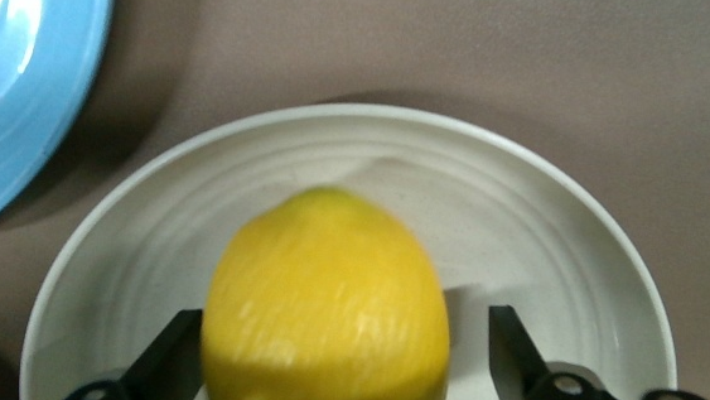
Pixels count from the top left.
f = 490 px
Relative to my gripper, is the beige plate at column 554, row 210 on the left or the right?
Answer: right
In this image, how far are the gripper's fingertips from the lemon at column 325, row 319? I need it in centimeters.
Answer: 3.6 cm
